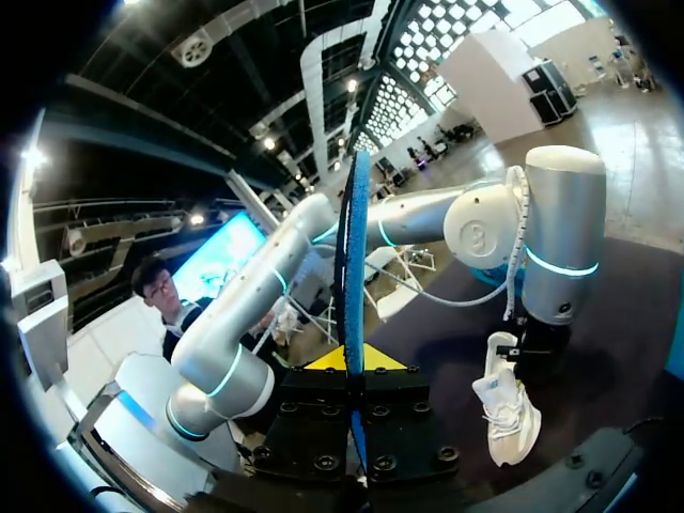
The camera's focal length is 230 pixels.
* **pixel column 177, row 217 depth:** 5.05 m.
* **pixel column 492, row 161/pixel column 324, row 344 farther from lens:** Pixel column 492, row 161.
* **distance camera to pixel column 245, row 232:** 1.72 m.
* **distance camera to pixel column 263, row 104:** 4.57 m.
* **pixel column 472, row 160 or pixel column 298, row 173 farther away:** Pixel column 298, row 173.
